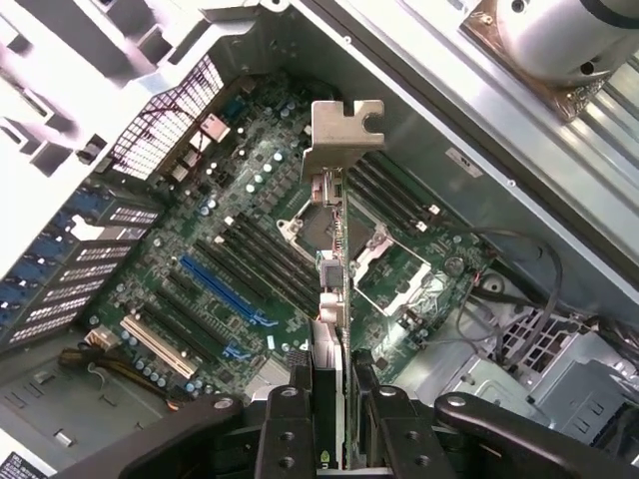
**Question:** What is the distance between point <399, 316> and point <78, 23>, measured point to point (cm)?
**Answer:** 38.3 centimetres

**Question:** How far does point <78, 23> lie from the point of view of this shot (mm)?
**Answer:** 317 millimetres

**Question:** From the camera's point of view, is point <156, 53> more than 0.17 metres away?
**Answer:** Yes

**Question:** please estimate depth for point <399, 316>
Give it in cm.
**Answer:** 39.4 centimetres

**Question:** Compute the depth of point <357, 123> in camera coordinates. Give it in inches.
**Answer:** 4.9 inches

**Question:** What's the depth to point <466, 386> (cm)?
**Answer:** 31.8 centimetres

